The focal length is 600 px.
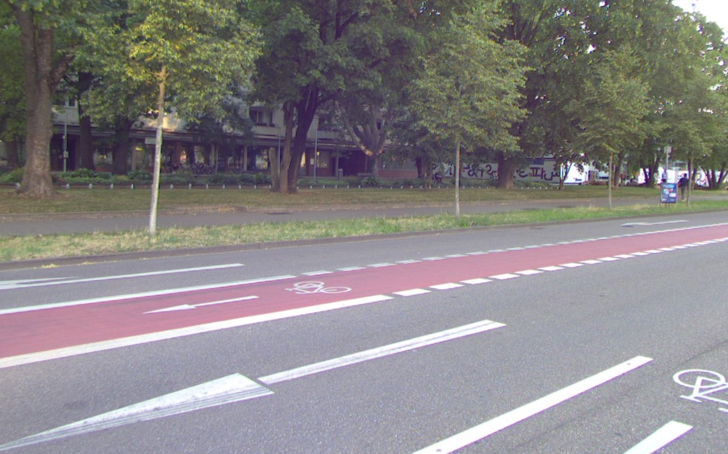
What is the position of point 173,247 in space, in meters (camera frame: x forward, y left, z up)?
(11.09, 3.57, -0.37)

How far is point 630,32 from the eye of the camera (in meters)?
28.4

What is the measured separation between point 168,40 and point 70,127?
4322 cm

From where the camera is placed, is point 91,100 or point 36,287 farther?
point 91,100

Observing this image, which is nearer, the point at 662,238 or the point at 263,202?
the point at 662,238

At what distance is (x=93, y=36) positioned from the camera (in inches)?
426

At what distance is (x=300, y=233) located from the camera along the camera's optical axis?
44.8 ft

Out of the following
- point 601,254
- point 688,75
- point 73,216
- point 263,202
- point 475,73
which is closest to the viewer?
point 601,254

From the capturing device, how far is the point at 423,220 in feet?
59.8

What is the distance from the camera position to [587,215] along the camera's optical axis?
876 inches

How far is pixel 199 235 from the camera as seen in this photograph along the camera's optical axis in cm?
1270

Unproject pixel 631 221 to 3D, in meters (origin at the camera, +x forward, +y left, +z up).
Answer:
(21.33, -9.10, 0.23)

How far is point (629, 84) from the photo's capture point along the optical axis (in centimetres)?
2576

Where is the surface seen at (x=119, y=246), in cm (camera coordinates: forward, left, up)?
(1060, 441, -35)

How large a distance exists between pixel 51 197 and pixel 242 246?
8420 mm

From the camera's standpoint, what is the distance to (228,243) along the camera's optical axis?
11822mm

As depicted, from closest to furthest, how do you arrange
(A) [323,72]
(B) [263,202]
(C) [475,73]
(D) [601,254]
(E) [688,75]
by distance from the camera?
(D) [601,254] < (A) [323,72] < (C) [475,73] < (B) [263,202] < (E) [688,75]

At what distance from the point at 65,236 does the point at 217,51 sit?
4719 millimetres

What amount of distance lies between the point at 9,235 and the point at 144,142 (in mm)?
46447

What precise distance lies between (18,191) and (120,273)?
10643 mm

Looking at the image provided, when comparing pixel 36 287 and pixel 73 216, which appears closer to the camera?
pixel 36 287

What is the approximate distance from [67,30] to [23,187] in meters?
7.49

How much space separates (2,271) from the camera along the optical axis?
8.68 meters
